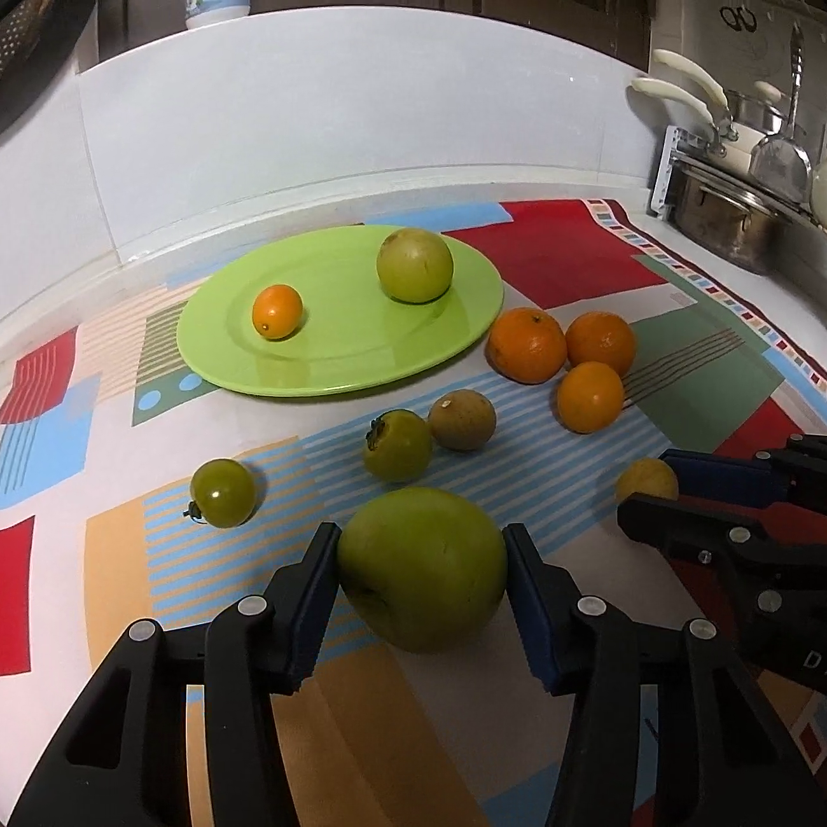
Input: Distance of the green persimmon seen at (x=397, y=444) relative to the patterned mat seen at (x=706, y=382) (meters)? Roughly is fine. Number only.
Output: 0.21
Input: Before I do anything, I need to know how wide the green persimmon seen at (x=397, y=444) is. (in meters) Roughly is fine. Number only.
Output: 0.03
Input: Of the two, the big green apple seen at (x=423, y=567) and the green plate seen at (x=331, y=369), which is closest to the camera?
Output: big green apple
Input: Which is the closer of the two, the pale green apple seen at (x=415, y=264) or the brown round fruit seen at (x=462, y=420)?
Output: brown round fruit
